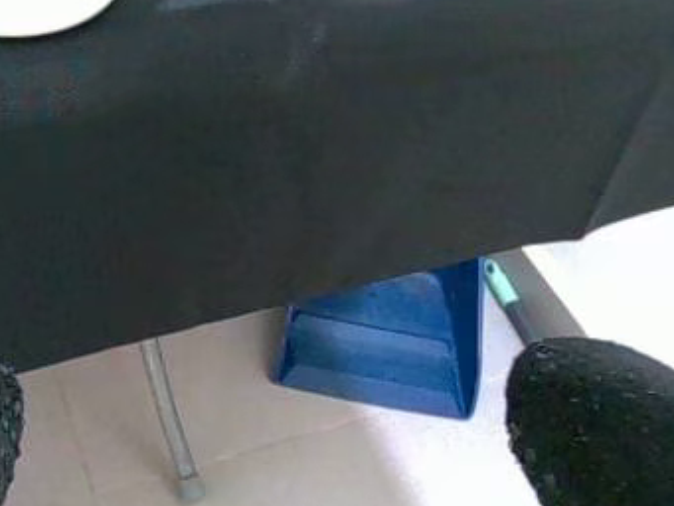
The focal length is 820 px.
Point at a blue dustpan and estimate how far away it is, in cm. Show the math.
Pixel: (384, 346)
Opposite edges: (284, 325), (480, 340)
Size in pixels = sqrt((480 - 284)^2 + (340 - 325)^2) = 197 px
True size ≈ 21.6 cm
Depth = focal length * true size / size in pixels = 820 * 21.6 / 197 = 89.9 cm
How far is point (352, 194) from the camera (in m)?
0.28
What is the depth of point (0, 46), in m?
0.20
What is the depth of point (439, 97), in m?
0.27
